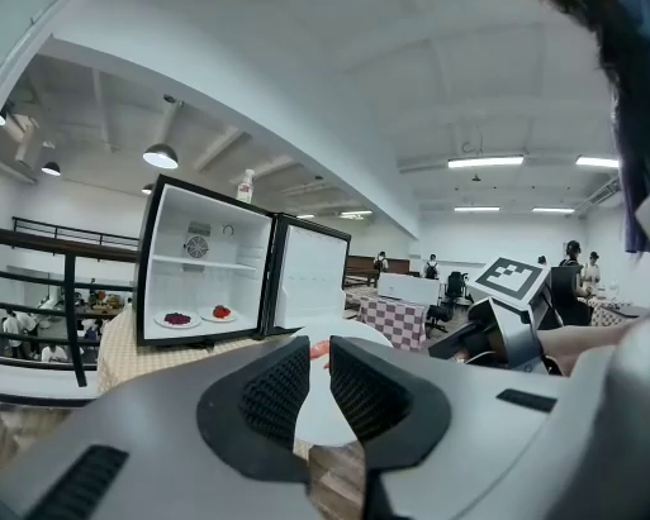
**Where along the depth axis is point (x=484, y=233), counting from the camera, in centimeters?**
487.6 cm

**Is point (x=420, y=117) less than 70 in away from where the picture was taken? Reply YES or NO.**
NO

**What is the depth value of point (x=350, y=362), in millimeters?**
91 mm

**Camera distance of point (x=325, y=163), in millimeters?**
2078 mm

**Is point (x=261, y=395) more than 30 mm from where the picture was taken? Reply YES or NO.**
YES

